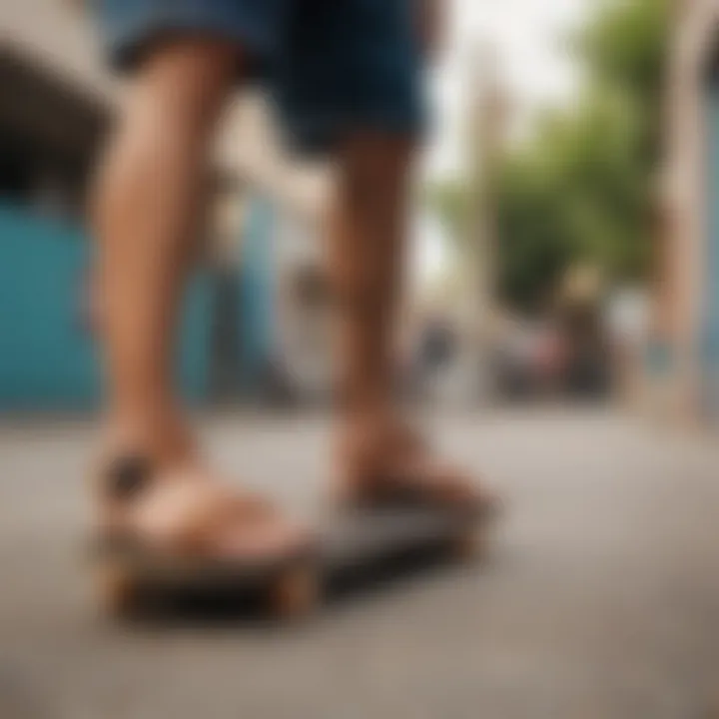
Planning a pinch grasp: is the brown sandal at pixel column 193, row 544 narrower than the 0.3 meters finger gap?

Yes.

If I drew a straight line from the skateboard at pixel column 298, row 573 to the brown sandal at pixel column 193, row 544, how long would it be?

0.15 meters.

